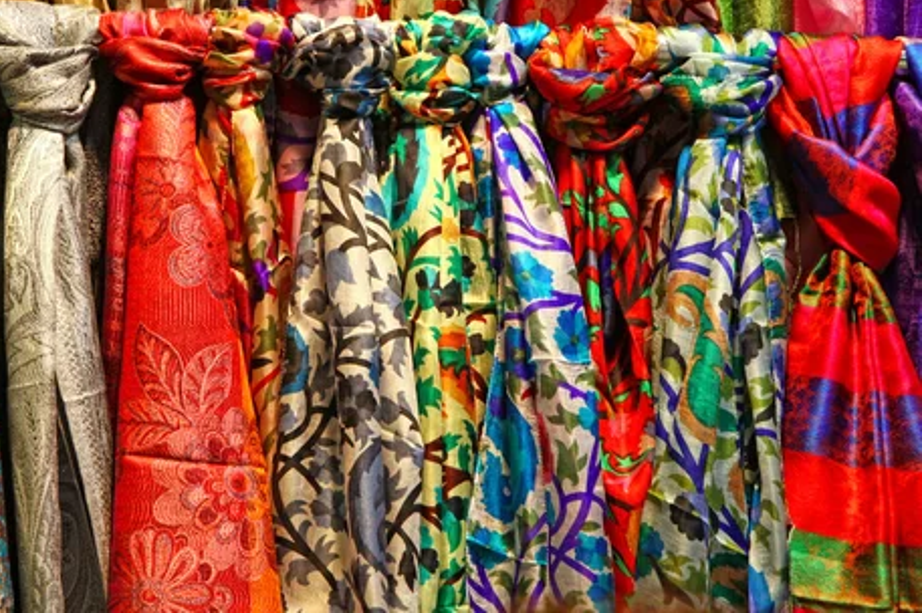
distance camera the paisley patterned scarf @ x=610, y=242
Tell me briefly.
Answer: From the lens, the paisley patterned scarf @ x=610, y=242 is about 6.6 feet away.
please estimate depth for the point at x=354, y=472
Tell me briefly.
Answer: From where the picture was taken, the point at x=354, y=472 is about 6.2 feet away.
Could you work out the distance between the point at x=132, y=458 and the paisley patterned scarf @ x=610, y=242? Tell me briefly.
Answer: The distance from the point at x=132, y=458 to the paisley patterned scarf @ x=610, y=242 is 1.8 feet.
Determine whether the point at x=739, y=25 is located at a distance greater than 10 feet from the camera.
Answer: No
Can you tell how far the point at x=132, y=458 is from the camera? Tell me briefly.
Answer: The distance from the camera to the point at x=132, y=458 is 6.1 feet.
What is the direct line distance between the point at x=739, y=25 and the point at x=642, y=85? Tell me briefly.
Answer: Measured in 3D, the distance from the point at x=739, y=25 to the point at x=642, y=85 is 0.6 feet.
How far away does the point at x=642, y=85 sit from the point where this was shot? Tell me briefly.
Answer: The z-distance from the camera to the point at x=642, y=85 is 6.5 feet.
